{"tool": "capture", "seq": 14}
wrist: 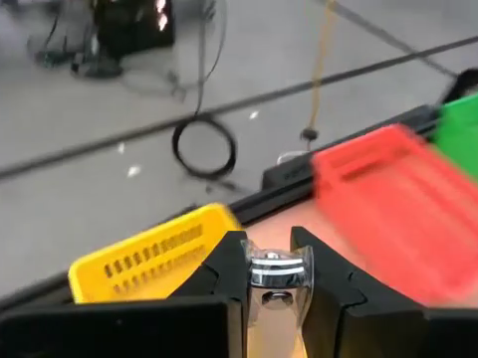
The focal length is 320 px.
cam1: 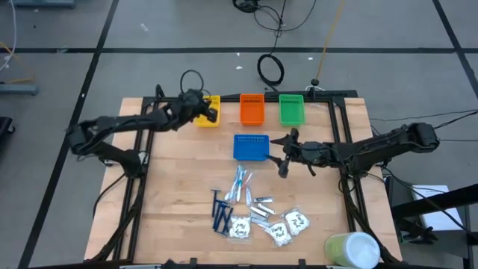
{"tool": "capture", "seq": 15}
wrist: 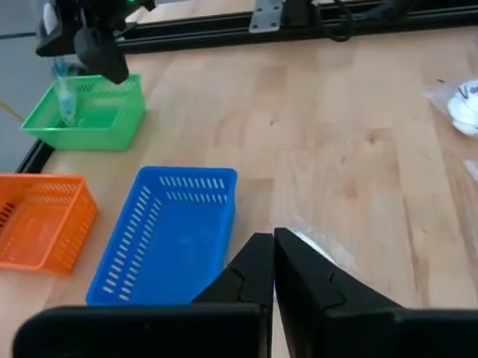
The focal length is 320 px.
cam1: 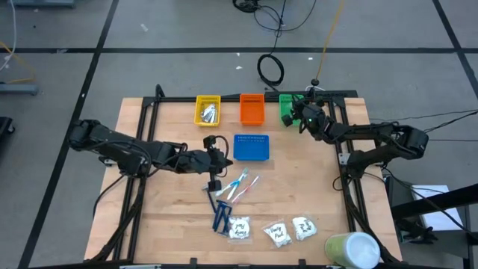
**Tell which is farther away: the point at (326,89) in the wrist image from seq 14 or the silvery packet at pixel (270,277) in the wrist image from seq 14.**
The point at (326,89) in the wrist image from seq 14.

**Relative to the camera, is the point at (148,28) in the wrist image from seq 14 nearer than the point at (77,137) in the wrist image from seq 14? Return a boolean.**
False

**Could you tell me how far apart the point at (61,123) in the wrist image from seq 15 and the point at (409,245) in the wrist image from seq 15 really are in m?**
~0.50 metres.

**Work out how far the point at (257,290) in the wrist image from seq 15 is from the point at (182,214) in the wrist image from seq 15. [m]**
~0.32 metres.

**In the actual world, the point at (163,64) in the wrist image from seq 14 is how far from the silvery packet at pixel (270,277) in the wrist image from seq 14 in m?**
~2.22 metres.

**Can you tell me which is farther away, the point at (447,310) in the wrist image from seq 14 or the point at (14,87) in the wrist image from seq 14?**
The point at (14,87) in the wrist image from seq 14.

